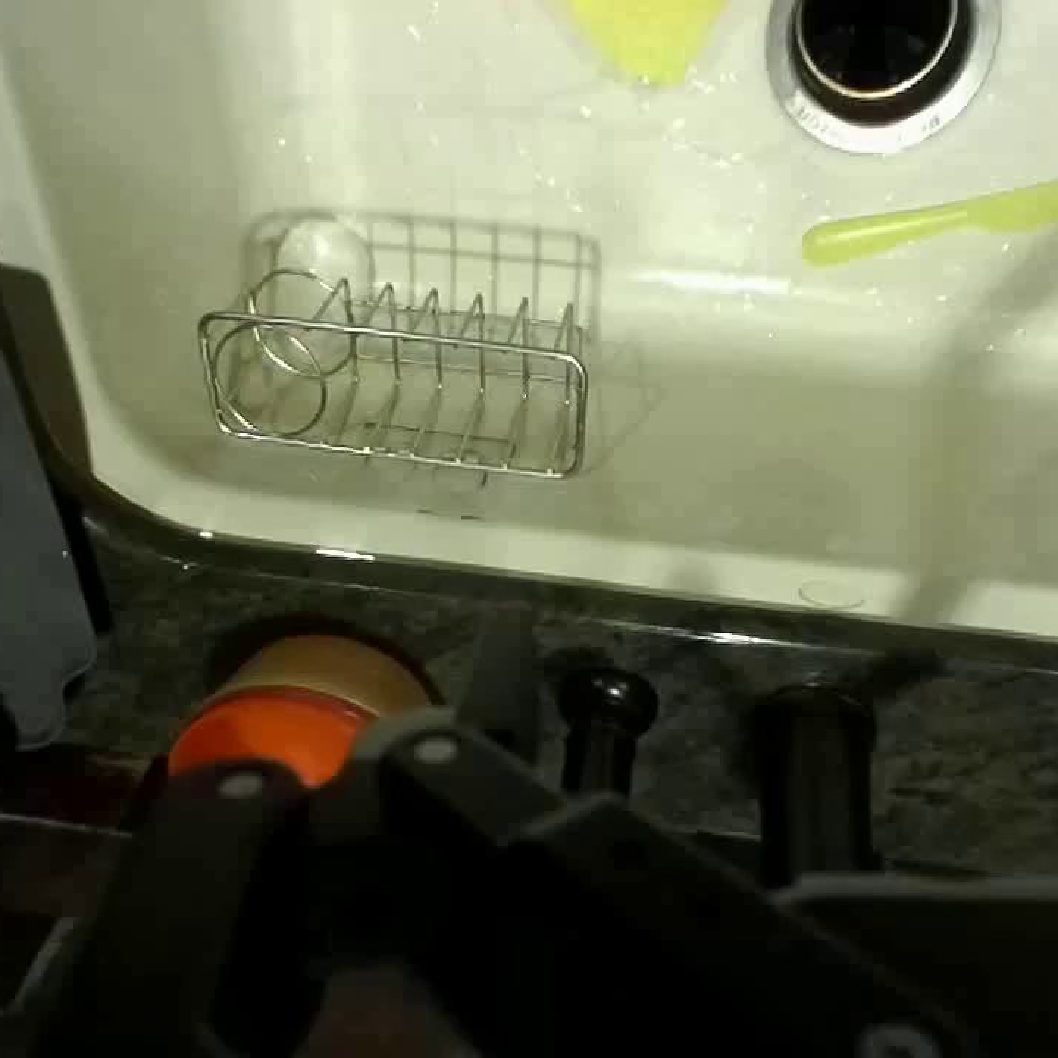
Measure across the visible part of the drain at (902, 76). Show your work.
Actual size ≈ 10.3 cm
Opposite edges: (772, 76), (983, 76)
Apparent size = 983 - 772 = 211 px
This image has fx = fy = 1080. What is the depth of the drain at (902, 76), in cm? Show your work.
Depth = focal length × actual size / apparent size = 1080 × 10.3 / 211 = 52.7 cm
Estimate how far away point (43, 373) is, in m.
0.472
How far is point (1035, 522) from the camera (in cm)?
54.9
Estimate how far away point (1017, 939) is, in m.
0.090
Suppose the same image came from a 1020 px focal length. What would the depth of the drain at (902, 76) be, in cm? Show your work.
Depth = focal length × actual size / apparent size = 1020 × 10.3 / 211 = 49.8 cm
